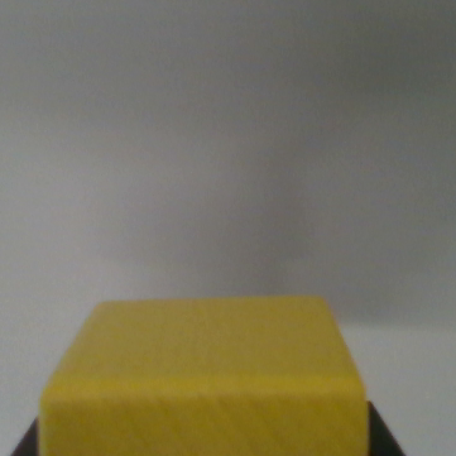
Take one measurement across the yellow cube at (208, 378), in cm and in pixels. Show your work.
Real size ≈ 4.0 cm
Edge pixels: (51, 378), (359, 378)
Apparent size = 359 − 51 = 308 px
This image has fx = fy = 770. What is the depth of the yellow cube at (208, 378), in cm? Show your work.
Depth = focal length × real size / apparent size = 770 × 4.0 / 308 = 10.0 cm
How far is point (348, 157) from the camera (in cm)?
18.1
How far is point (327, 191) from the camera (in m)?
0.182
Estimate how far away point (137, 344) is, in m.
0.115
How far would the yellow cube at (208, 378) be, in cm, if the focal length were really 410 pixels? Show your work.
Depth = focal length × real size / apparent size = 410 × 4.0 / 308 = 5.3 cm
